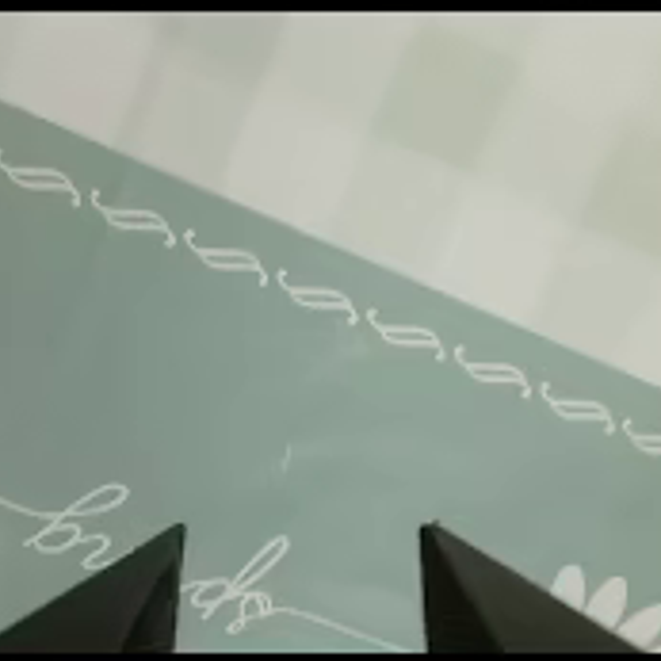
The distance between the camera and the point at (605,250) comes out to 32.0 centimeters.
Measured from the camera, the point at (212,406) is 32.1 centimeters away.
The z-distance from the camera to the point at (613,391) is 33.0 centimeters.
